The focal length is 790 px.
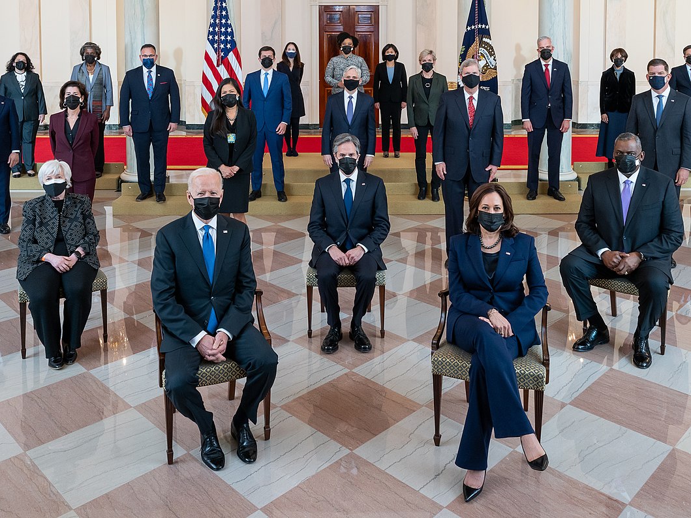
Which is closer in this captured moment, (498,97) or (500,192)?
(500,192)

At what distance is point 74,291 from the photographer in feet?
16.7

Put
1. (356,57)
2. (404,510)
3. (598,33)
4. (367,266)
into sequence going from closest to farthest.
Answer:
(404,510), (367,266), (356,57), (598,33)

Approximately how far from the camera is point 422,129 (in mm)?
10274

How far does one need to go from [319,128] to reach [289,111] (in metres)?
7.19

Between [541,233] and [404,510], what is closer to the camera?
[404,510]

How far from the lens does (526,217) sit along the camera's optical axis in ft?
31.8

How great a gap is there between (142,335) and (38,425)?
57.8 inches

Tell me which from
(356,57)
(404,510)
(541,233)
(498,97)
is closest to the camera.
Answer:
(404,510)

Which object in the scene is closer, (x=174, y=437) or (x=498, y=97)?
(x=174, y=437)

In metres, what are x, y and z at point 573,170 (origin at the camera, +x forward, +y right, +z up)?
(11.65, 3.40, 1.31)

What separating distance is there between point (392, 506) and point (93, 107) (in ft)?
29.9

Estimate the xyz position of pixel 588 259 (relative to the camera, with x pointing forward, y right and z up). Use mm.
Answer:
(5275, 1635, -2)

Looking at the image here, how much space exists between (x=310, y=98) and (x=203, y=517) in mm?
14258

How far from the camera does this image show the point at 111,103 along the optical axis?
11745 millimetres

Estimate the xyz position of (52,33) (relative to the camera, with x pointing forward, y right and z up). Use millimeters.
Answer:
(16549, -6028, 4644)

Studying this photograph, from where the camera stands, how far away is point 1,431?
4.21 meters

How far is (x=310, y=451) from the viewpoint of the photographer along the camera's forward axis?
397 cm

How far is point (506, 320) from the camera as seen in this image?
386 centimetres

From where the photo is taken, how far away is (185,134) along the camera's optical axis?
16021 mm

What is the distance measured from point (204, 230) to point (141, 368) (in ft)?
4.73

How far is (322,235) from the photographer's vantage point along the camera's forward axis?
216 inches

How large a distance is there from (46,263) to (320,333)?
1.89 meters
